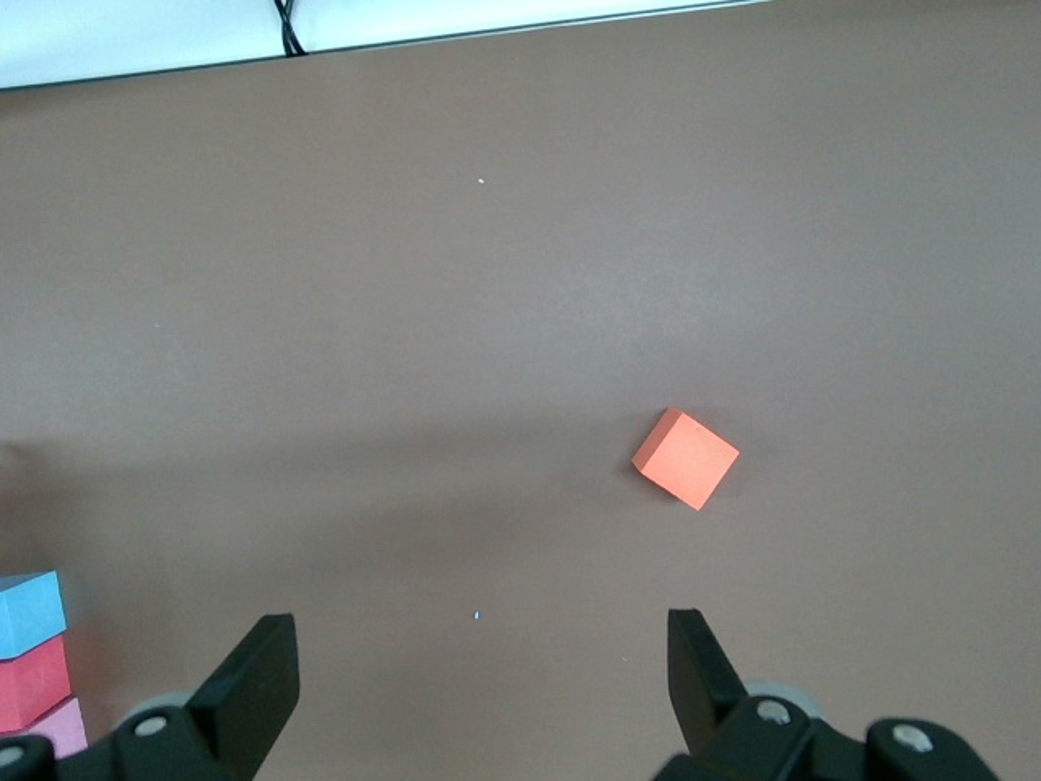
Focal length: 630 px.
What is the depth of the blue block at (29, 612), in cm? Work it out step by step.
True size ≈ 6.7 cm
Edge pixels: (25, 574), (34, 647)
Size in the image = √((34 - 25)² + (647 - 574)²) = 74 px
Distance from the camera = focal length · true size / size in the image = 630 · 6.7 / 74 = 57.0 cm
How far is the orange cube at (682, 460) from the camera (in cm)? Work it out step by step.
True size ≈ 6.0 cm
Edge pixels: (663, 487), (705, 428)
Size in the image = √((705 - 663)² + (487 - 428)²) = 72 px
Distance from the camera = focal length · true size / size in the image = 630 · 6.0 / 72 = 52.5 cm
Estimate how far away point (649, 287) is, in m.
0.576
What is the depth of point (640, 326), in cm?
57.8
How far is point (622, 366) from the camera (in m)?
0.581
